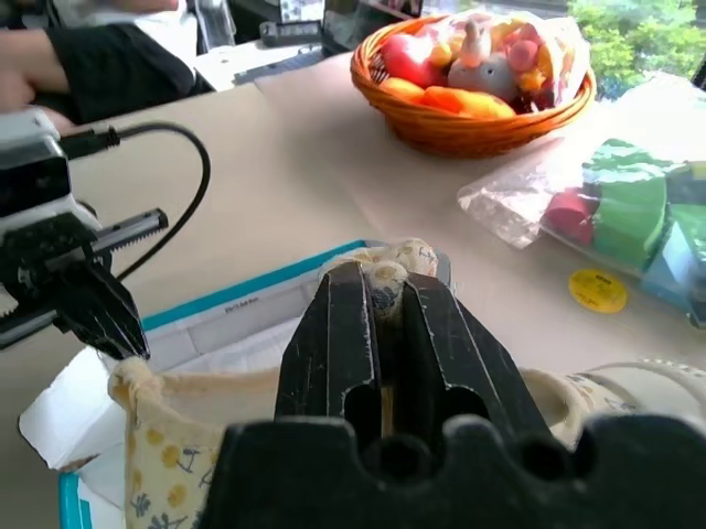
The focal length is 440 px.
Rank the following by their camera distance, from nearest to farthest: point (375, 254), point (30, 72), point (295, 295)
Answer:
point (375, 254) < point (295, 295) < point (30, 72)

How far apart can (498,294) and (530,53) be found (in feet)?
0.826

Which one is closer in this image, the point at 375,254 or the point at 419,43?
the point at 375,254

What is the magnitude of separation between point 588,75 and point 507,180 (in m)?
0.162

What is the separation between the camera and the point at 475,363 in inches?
2.58

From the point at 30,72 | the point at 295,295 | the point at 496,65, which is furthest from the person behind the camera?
the point at 30,72

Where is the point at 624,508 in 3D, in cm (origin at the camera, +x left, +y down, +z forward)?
(-3.0, 2.7, 4.6)

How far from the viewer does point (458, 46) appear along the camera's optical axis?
1.607ft

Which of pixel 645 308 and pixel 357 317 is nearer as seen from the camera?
pixel 357 317

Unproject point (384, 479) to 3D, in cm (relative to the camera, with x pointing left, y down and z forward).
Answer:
(-0.4, 2.7, 5.3)

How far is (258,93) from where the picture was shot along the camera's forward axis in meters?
0.626

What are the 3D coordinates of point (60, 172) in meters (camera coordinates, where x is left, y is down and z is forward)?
(0.146, -0.046, 0.219)

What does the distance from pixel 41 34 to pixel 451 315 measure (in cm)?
110.5

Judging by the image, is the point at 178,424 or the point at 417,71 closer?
the point at 178,424

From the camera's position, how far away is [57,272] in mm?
225

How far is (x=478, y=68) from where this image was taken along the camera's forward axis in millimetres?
453

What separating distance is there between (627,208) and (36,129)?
0.392m

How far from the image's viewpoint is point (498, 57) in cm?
44.8

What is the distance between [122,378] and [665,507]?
0.141 metres

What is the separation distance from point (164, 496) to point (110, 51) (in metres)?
1.019

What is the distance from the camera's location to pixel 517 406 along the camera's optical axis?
6.1cm

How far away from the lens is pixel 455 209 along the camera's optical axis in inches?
16.42

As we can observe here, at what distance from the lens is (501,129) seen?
1.341 ft
